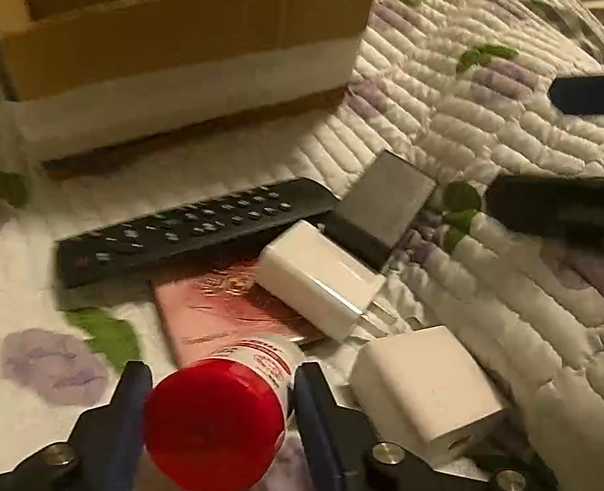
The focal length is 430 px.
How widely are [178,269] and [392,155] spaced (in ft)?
0.43

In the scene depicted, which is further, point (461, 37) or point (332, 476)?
point (461, 37)

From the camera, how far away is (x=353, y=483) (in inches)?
2.90

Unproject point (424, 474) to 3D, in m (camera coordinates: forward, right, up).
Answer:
(0.073, 0.026, -0.044)

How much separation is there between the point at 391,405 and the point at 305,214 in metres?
0.11

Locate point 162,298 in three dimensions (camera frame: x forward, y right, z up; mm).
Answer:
(187, -63, -24)

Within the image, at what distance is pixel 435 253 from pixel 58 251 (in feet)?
0.63

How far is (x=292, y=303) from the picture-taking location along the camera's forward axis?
0.638 ft

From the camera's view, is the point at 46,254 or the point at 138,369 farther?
the point at 46,254

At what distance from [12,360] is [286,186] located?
0.17 meters

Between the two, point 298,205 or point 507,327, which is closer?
point 507,327

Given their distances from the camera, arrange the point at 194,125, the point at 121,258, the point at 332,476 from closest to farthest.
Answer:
the point at 332,476 → the point at 121,258 → the point at 194,125

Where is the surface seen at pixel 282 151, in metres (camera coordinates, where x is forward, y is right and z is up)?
(0.272, -0.012, 0.060)

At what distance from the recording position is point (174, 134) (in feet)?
0.82

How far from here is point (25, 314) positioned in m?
0.15

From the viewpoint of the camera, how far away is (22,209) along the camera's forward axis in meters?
0.20

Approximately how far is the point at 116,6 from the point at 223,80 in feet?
0.25

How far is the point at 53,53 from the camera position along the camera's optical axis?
15.7 cm

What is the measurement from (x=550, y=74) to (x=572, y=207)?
0.19 m

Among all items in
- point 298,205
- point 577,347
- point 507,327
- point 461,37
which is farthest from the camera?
point 461,37

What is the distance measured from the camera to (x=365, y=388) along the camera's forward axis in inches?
6.38

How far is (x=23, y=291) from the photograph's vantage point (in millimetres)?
164

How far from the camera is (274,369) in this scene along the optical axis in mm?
118
